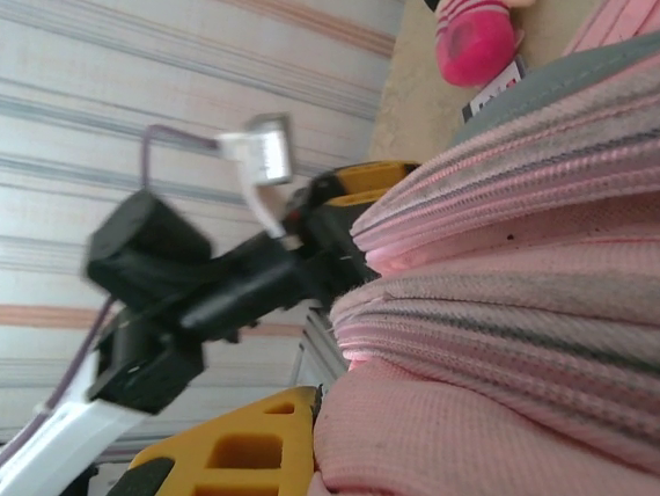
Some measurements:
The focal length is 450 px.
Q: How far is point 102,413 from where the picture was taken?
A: I'd estimate 12.9 inches.
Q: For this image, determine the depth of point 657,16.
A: It's about 10.3 inches away.
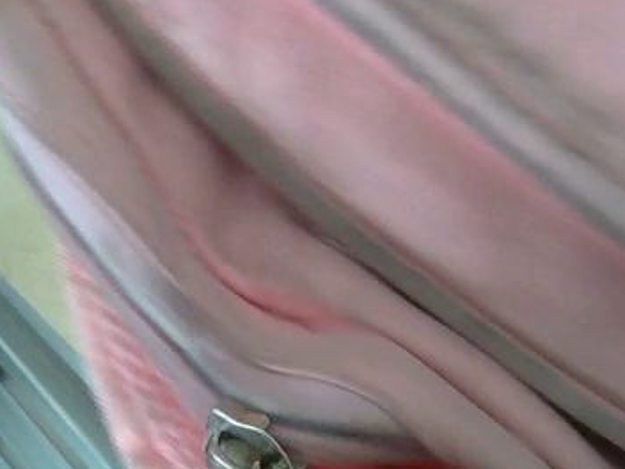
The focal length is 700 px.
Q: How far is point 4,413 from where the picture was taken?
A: I'd estimate 12.2 inches.
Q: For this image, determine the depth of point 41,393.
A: It's about 11.5 inches away.
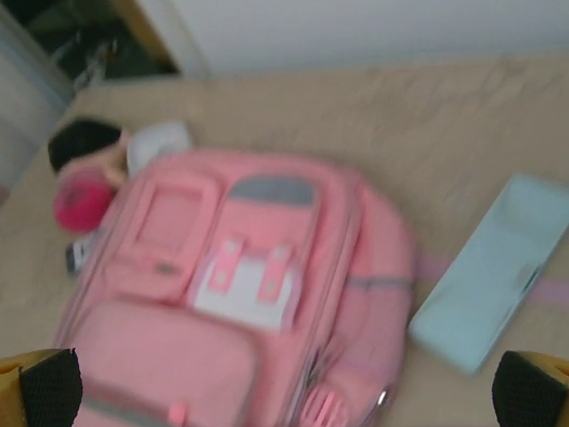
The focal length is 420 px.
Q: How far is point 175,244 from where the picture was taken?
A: I'd estimate 18.1 inches.
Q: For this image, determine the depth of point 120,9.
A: It's about 28.1 inches away.
